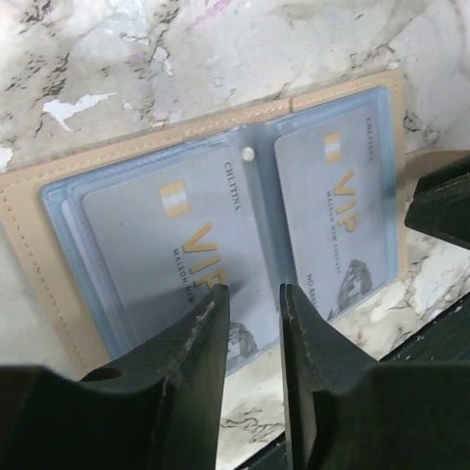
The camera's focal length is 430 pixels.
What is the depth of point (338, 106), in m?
0.171
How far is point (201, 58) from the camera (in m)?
0.139
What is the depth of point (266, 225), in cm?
16.6
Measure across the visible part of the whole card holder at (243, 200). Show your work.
Real size ~ 15.3 cm
Edges: (39, 294), (395, 194)
Size in the image = sqrt((395 - 39)**2 + (294 - 194)**2) = 370 px
